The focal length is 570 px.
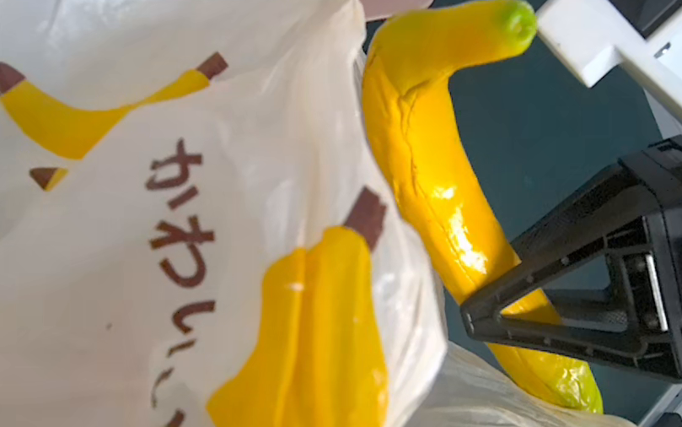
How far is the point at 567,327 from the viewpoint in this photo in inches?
9.00

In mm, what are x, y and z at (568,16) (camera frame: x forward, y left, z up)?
(206, -77, 61)

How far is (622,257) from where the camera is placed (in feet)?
0.684

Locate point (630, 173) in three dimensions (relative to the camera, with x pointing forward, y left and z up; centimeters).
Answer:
(22.0, -10.7, 1.2)

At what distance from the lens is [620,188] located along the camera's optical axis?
222mm

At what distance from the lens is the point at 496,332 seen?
23.3 cm

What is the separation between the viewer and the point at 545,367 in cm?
25.2

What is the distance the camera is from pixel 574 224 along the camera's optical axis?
224mm

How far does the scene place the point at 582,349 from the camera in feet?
0.737

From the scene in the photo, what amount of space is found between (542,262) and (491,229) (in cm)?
2.3

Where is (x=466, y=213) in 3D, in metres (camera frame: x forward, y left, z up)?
(0.224, -0.048, -0.001)

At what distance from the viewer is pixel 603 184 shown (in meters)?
0.230

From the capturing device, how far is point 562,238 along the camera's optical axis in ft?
0.730
